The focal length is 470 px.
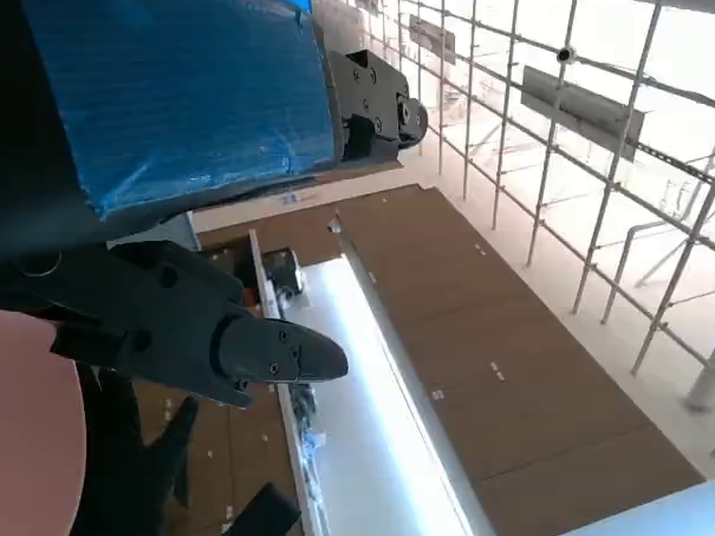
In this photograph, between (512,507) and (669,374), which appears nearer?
(512,507)

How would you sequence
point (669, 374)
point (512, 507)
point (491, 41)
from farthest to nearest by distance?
point (491, 41), point (669, 374), point (512, 507)

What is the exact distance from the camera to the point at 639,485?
1.515 meters

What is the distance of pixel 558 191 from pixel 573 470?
64.47 inches

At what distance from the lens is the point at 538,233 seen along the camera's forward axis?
281.2 centimetres

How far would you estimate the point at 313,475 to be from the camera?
70.21 inches

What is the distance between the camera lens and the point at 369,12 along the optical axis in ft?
13.084

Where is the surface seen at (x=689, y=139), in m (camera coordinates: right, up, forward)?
(1.406, 0.543, 1.977)

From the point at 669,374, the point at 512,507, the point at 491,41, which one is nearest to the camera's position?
the point at 512,507

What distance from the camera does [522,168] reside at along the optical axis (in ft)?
9.453

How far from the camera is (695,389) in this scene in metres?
1.922

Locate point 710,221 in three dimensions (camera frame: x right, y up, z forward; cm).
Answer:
(147.3, 19.5, 194.5)

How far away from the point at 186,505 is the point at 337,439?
616 mm

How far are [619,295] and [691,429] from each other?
0.678 metres

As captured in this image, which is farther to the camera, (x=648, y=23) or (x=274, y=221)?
(x=274, y=221)

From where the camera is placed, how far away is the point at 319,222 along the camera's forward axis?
2970 millimetres

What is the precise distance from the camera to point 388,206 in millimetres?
2935

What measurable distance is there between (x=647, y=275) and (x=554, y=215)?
66.3 centimetres

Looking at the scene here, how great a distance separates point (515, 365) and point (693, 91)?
1338mm

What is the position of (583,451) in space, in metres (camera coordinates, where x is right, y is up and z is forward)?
(0.788, -0.642, 1.615)

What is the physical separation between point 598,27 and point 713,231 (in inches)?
44.06

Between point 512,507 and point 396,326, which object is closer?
point 512,507

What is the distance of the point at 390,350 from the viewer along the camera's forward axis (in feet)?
7.101
